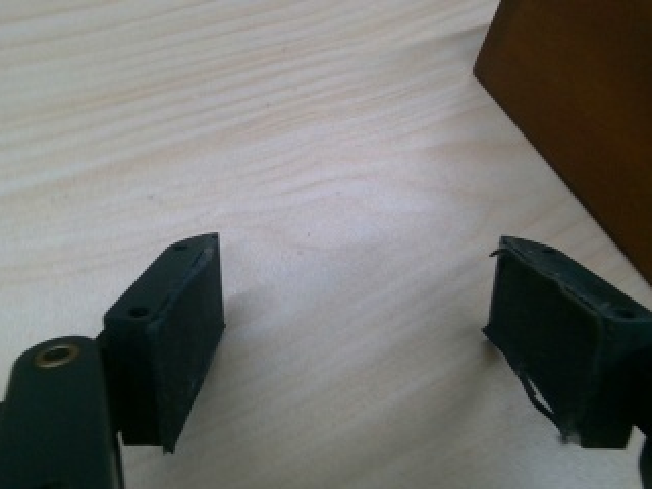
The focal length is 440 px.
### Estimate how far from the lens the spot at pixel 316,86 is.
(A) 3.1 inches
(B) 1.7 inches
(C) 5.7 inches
(C) 5.7 inches

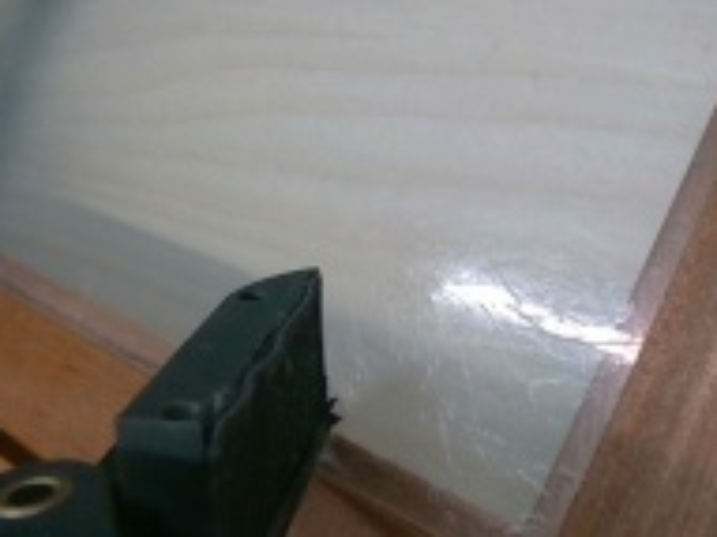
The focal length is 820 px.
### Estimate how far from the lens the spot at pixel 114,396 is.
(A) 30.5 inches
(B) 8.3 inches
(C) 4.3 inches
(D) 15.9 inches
(C) 4.3 inches

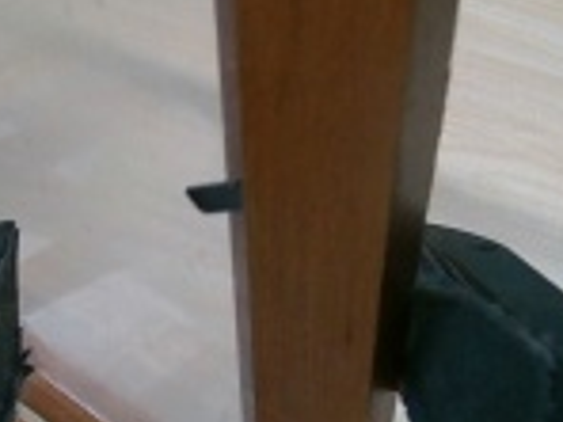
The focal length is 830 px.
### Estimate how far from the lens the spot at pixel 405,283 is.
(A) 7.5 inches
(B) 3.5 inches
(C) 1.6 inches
(B) 3.5 inches

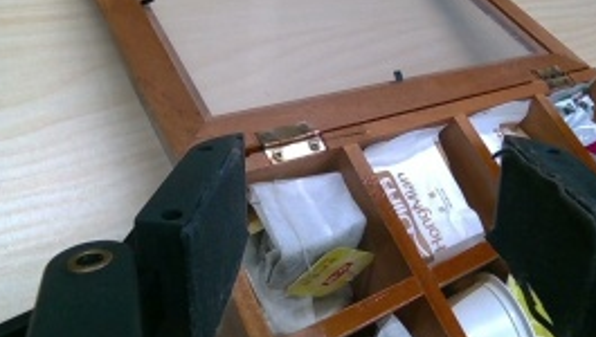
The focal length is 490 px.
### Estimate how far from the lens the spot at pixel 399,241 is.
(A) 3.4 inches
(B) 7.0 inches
(B) 7.0 inches

